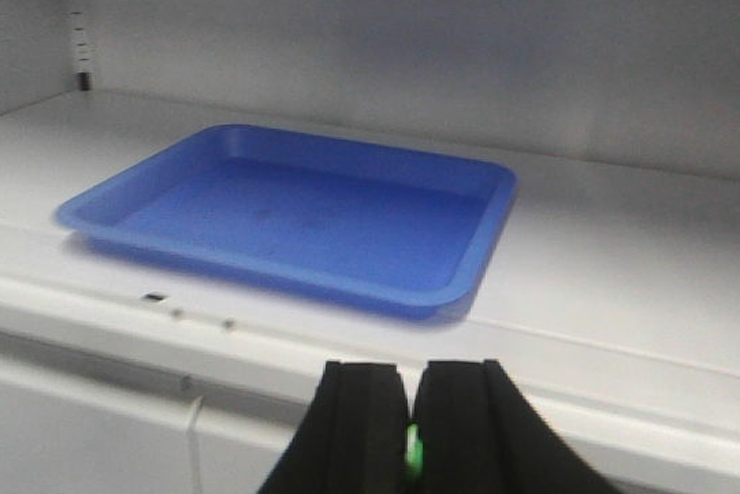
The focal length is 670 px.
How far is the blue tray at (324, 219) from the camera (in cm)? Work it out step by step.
True size ≈ 32.8 cm
Endpoints: (103, 182), (491, 247)
Size in the image = √((491 - 103)² + (247 - 182)²) = 393 px
Distance = focal length · true size / size in the image = 670 · 32.8 / 393 = 55.9 cm
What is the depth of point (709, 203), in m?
0.670
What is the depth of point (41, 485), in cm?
55.3
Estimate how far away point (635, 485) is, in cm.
37.9
